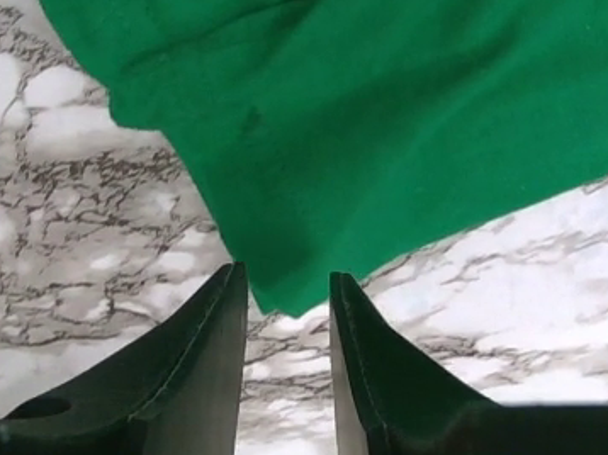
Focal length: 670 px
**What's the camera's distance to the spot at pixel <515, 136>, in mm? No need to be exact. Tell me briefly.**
170 millimeters or so.

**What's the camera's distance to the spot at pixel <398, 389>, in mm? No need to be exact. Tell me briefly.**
81 millimeters or so.

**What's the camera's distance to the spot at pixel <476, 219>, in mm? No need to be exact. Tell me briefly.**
188 millimeters or so.

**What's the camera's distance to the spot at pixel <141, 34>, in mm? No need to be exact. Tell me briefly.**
153 millimeters or so.

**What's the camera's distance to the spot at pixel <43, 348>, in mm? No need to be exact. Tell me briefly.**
227 millimeters or so.

